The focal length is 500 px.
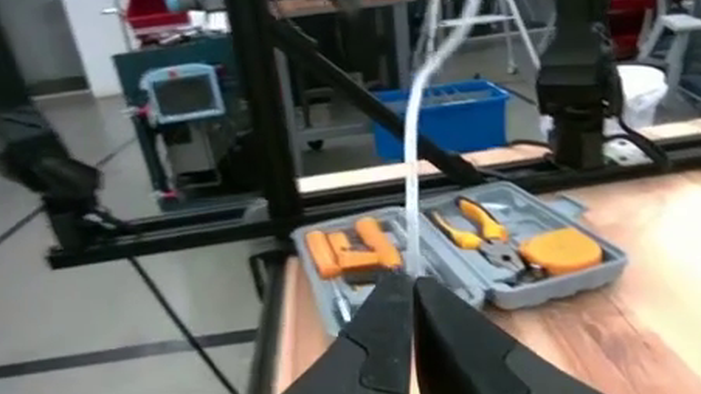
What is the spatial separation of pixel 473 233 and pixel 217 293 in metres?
1.571

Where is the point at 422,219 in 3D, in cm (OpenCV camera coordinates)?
(7.4, 2.3, 51.1)

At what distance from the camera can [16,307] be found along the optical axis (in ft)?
6.556

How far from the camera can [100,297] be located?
6.533 ft

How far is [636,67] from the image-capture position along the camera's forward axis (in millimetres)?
1721

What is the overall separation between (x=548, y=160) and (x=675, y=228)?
0.177m

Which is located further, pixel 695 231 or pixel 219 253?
pixel 219 253

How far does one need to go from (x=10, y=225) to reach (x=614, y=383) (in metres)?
3.304

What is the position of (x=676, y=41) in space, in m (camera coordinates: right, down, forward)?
(1.294, -0.617, 1.946)

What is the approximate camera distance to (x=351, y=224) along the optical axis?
1.747 ft

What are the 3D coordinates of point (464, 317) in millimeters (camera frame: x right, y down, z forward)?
(19, 20, 82)

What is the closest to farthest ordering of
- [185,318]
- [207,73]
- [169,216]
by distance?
1. [169,216]
2. [185,318]
3. [207,73]

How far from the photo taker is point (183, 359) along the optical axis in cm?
156.1

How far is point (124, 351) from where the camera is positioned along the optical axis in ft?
5.376

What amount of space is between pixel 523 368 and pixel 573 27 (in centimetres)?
56.0

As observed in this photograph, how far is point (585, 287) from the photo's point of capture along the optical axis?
38.6 cm

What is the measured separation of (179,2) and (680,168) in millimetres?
2081

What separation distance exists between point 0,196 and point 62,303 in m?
1.915

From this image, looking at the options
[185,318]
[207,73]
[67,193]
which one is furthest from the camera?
[207,73]

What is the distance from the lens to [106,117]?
206.42 inches

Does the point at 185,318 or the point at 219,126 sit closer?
the point at 185,318

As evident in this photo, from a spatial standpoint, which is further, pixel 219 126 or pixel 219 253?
pixel 219 126

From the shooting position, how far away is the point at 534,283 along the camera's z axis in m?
0.389
